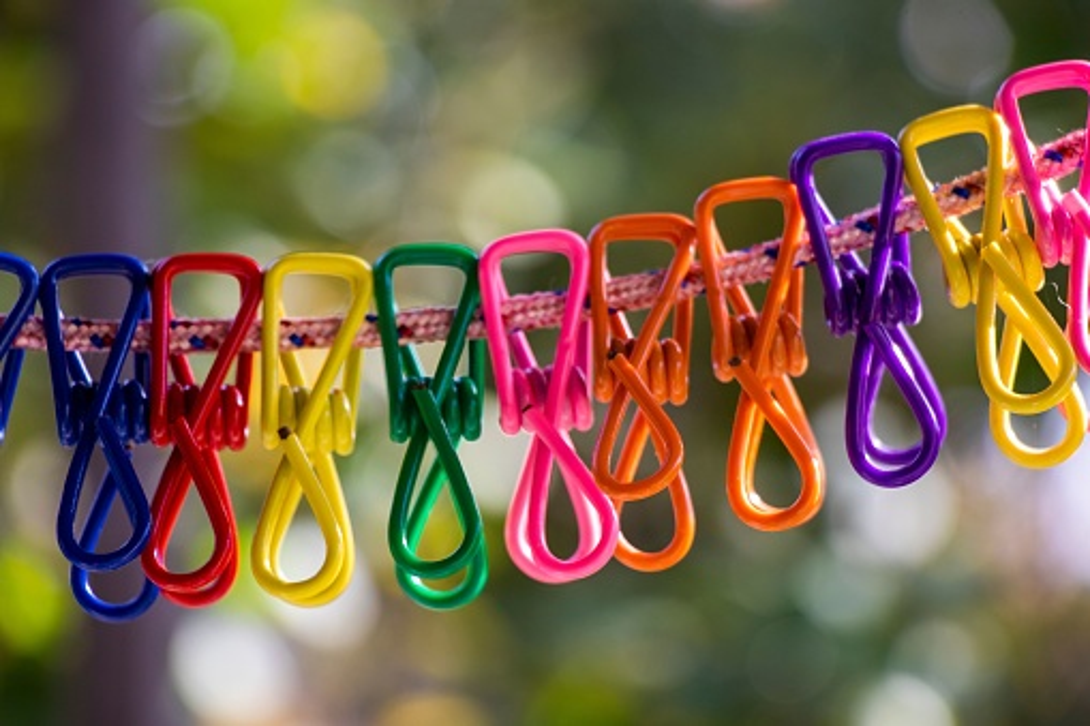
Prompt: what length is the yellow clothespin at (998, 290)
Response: 54 millimeters

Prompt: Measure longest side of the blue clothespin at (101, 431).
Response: 56 millimeters

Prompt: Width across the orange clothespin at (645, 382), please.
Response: 14 millimeters

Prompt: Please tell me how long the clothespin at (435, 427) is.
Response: 56 millimeters

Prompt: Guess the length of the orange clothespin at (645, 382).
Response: 55 millimeters

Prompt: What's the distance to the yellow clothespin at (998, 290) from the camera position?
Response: 315 millimeters

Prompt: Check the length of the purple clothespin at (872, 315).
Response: 53 millimeters

